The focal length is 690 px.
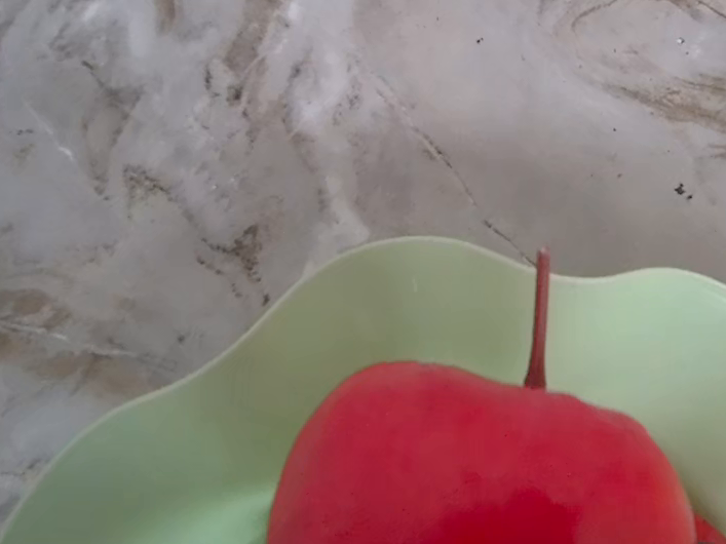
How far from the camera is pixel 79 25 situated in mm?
227

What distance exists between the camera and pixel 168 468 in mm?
151

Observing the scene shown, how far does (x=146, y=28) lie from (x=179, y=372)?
0.101 m

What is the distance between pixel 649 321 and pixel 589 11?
0.388 ft

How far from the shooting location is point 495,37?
0.220 m

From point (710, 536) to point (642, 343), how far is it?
0.048 m

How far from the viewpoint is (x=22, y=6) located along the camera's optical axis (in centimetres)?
22.9

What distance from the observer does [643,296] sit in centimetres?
14.8

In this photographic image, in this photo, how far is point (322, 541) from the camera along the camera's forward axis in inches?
3.13

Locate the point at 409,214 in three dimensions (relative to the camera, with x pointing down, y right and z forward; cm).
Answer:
(-1.7, 1.6, 21.3)

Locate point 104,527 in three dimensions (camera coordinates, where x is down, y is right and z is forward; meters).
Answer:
(0.045, -0.048, 0.149)

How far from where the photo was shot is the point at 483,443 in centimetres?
7.9

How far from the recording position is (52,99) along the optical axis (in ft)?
0.735

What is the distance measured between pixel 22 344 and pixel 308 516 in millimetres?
158

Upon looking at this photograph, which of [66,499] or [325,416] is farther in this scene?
[66,499]

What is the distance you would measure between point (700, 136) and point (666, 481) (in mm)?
165

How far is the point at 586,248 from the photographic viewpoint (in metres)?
0.209

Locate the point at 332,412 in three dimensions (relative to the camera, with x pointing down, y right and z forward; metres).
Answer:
(0.015, -0.003, 0.088)
